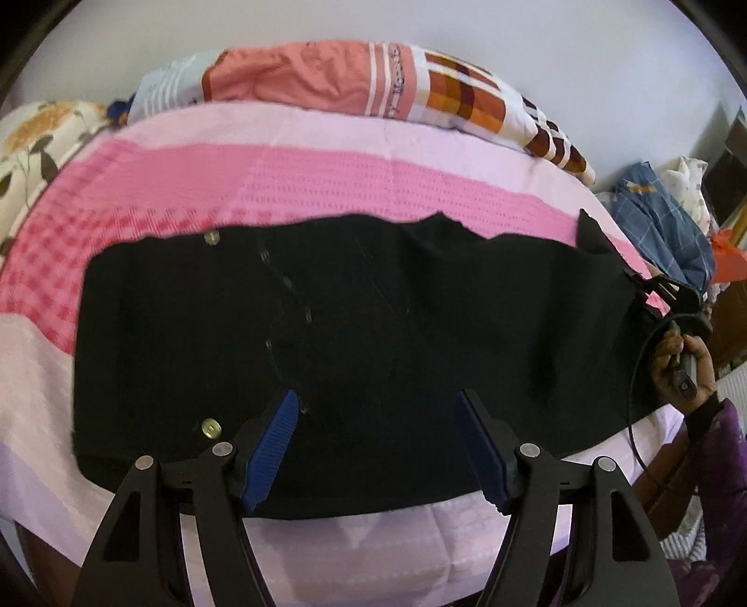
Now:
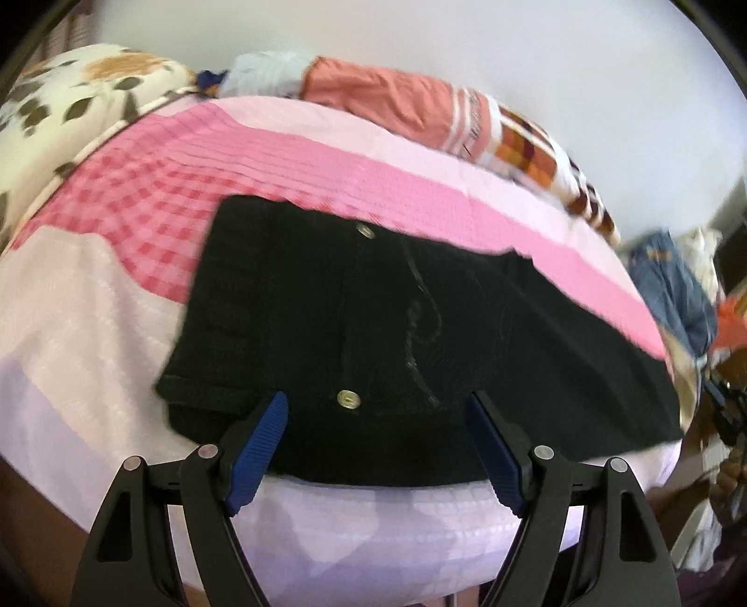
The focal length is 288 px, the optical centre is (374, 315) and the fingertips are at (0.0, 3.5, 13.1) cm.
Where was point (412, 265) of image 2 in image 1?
[268, 258]
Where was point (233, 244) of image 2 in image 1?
[98, 298]
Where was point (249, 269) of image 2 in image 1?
[111, 319]
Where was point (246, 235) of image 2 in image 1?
[108, 286]
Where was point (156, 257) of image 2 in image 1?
[70, 319]
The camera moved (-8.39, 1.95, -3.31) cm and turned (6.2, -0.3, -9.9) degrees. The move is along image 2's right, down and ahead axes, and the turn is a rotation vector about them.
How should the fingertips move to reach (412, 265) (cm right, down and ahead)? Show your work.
Same point in image 1: (268, 258)
Lens distortion: small
With the camera's turn undone = (268, 258) rotated by (-6.2, 0.3, 9.9) degrees = (280, 273)
Shift in x = 280 − 412 = -132 px
Pixels from centre = 280 − 374 = -94 px
Depth = (focal length × move right − pixels from centre × move ahead) ÷ shift = (288 × (-8.39) − (-94) × (-3.31)) ÷ (-132) = (-2416.32 − 311.14) ÷ (-132) = -2727.46 ÷ (-132) = 20.7 cm
Right of the camera = (x − centre x) × depth ÷ focal length = (412 − 374) × 20.7 ÷ 288 = 2.7 cm
Down from the camera = (y − centre y) × depth ÷ focal length = (265 − 315) × 20.7 ÷ 288 = -3.6 cm
Offset = (right, down, depth) − fingertips = (2.7, -3.6, 20.7) − (0.0, 3.5, 13.1) = (2.7, -7.1, 7.6) cm
Would closing now pinch that exact spot? no
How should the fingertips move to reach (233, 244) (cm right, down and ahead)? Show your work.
Same point in image 1: (98, 298)
Lens distortion: too large to triangulate
Depth by eye ≈ 15.2 cm
Right of the camera ≈ -8.3 cm
Down from the camera ≈ -4.2 cm
Offset = (right, down, depth) − fingertips = (-8.3, -4.2, 15.2) − (0.0, 3.5, 13.1) = (-8.3, -7.7, 2.1) cm
Would closing now pinch that exact spot? no
